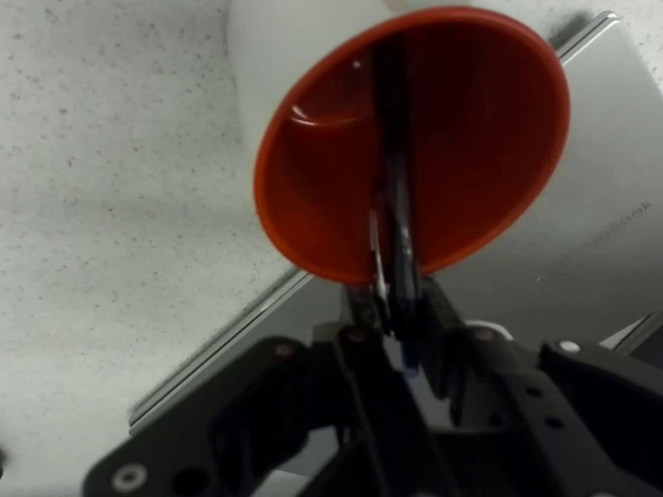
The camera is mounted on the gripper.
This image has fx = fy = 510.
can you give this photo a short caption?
gripper reaching over a red-lined cup
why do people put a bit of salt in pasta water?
it seasons the pasta while it cooks.
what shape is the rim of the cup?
round, like a circle
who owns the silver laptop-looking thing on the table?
i can't tell who owns it from a photo.
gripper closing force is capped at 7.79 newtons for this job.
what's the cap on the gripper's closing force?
it's capped at 7.79 newtons.
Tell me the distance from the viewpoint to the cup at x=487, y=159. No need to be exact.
6 inches
